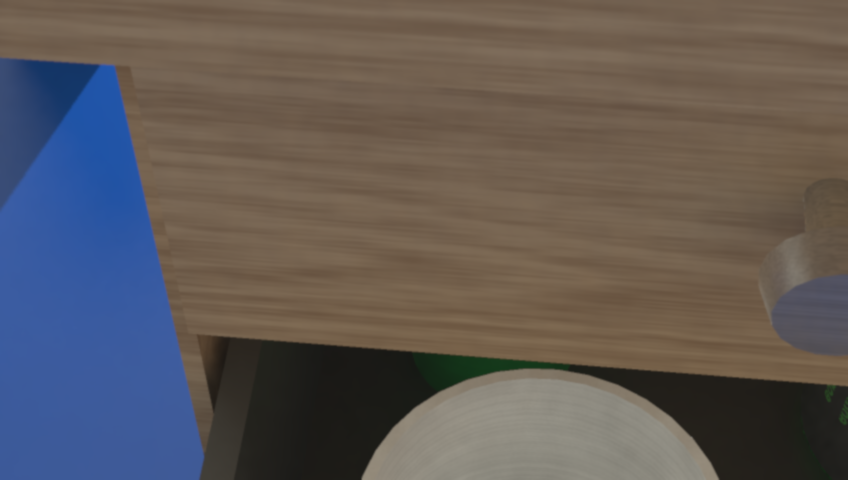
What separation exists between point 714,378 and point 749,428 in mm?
21

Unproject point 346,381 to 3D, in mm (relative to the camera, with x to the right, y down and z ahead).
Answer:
(-25, 45, 492)

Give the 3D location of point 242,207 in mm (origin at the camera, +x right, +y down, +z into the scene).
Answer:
(-36, -6, 307)

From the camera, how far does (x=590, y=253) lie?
307 mm

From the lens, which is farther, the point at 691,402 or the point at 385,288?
the point at 691,402

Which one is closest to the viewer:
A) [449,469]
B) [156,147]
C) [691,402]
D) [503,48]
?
[503,48]

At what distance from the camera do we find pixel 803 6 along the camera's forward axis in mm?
190

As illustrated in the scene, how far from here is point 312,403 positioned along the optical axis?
0.483 metres

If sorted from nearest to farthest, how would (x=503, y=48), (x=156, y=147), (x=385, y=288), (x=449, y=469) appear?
(x=503, y=48) < (x=156, y=147) < (x=385, y=288) < (x=449, y=469)

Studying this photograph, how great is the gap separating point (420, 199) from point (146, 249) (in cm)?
42.6

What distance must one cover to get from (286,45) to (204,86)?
0.081 meters

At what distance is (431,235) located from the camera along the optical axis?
1.011 ft

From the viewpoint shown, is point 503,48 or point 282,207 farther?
point 282,207

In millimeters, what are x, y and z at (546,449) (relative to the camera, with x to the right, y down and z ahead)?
(34, 58, 424)

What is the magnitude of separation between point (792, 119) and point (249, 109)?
98 mm

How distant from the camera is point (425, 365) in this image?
480 mm

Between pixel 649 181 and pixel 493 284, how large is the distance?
0.149ft

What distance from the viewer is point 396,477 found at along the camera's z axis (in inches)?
15.67

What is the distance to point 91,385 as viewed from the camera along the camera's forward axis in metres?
0.660

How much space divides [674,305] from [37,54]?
15.5 cm

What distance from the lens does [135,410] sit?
65.2 cm

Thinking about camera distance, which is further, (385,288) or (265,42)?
(385,288)

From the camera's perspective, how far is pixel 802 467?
0.471m
